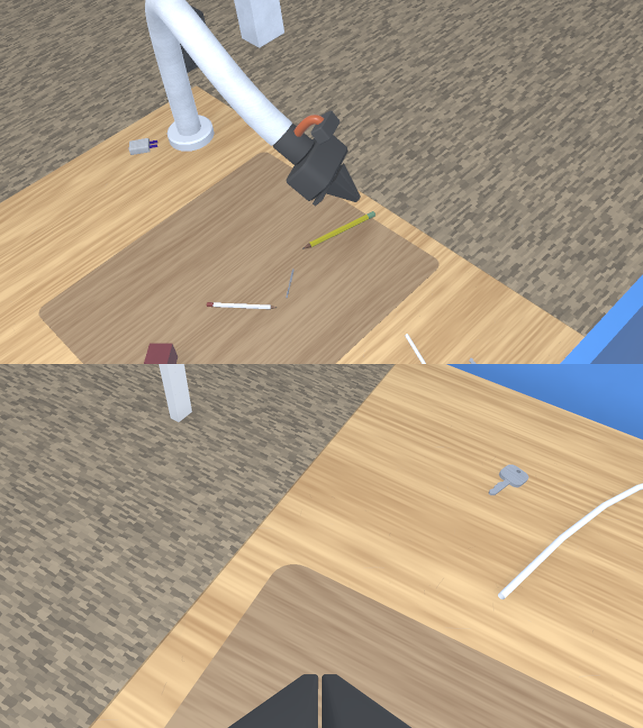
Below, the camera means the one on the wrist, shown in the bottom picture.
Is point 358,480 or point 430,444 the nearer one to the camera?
point 358,480

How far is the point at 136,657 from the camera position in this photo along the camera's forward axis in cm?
103.8

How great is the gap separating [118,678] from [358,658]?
936 mm

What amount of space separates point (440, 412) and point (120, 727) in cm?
36.5

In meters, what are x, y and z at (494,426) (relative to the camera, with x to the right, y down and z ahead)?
(0.166, -0.115, 0.406)

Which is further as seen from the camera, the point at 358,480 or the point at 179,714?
the point at 358,480

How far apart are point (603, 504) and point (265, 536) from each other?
280mm

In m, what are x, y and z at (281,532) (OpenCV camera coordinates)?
(-0.029, -0.010, 0.305)

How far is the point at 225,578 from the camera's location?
278 mm

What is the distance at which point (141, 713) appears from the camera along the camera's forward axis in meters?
0.225

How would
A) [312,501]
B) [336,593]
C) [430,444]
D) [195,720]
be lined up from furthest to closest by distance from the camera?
[430,444]
[312,501]
[336,593]
[195,720]

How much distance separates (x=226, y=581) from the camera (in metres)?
0.276

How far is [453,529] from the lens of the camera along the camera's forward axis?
1.063ft

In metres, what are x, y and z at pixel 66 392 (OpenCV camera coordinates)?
(-0.946, -0.568, 1.576)

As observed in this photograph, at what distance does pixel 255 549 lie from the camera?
294 millimetres

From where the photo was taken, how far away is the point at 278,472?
1.454 metres

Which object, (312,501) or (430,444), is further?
(430,444)

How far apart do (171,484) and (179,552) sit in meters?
0.275

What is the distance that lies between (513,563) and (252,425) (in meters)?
1.412

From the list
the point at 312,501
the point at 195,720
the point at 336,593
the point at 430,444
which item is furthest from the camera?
the point at 430,444

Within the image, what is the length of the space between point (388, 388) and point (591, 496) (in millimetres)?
210

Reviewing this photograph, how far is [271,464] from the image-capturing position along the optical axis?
4.837 ft

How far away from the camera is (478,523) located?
0.330 metres
